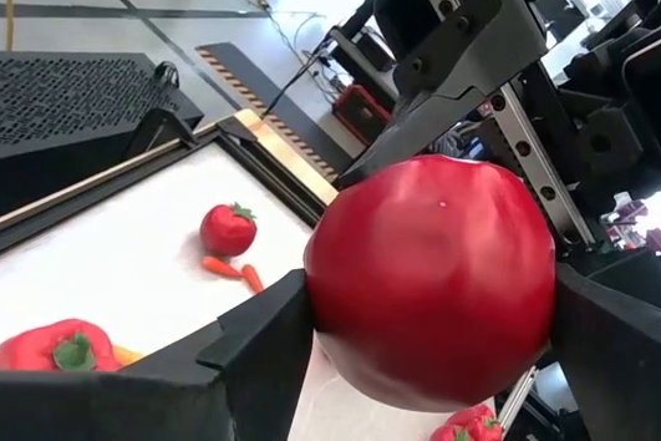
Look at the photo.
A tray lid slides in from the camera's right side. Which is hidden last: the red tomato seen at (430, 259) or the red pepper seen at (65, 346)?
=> The red pepper
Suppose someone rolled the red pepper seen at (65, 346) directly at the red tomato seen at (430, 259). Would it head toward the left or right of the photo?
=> Right
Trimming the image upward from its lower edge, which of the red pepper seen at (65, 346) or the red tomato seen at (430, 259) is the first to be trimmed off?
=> The red pepper
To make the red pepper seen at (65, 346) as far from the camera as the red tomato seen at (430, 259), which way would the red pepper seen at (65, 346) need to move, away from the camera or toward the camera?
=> Toward the camera
